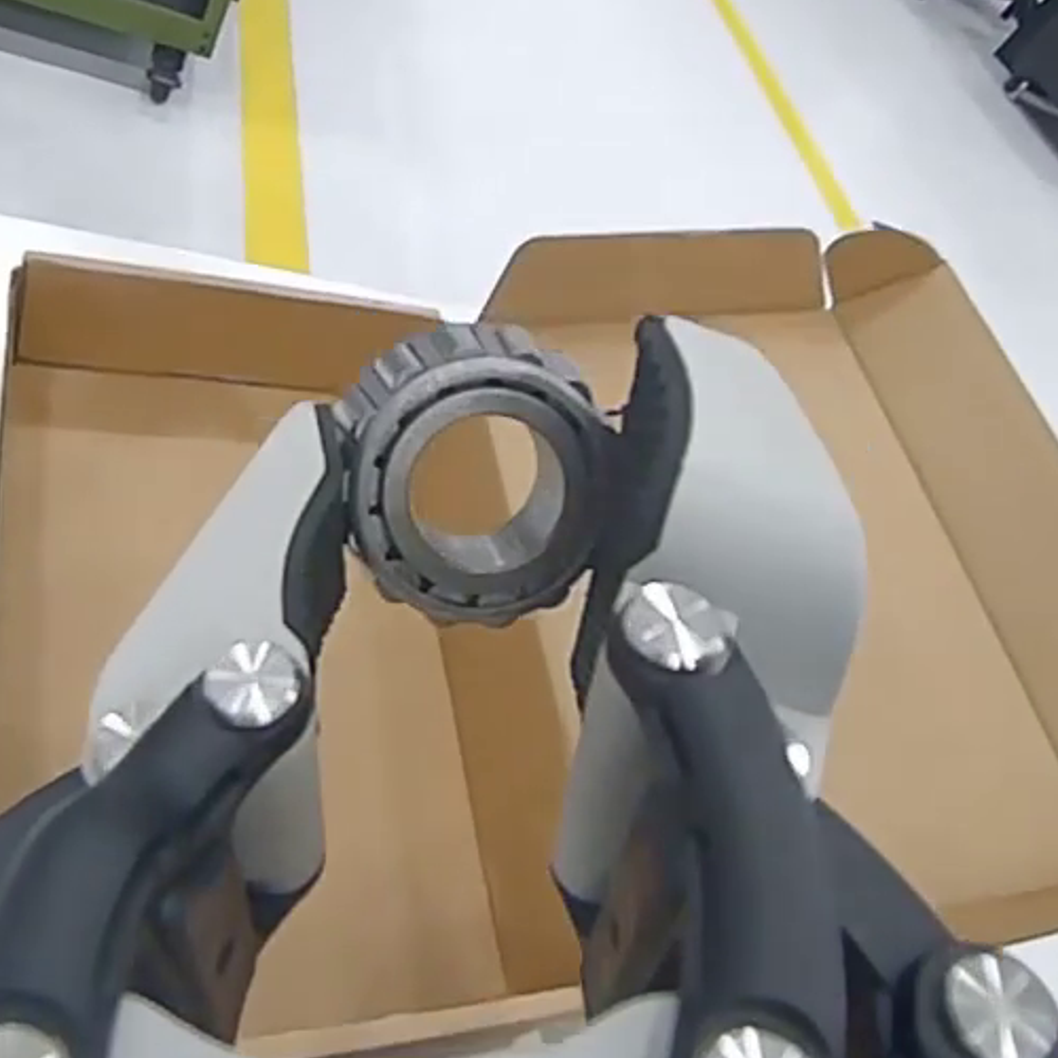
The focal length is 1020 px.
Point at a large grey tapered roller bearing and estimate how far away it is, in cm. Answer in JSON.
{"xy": [447, 377], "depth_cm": 12.4}
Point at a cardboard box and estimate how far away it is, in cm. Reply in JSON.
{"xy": [1029, 750], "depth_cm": 41.2}
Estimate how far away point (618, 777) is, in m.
0.089
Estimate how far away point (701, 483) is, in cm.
9.8
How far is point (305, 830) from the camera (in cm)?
9.3
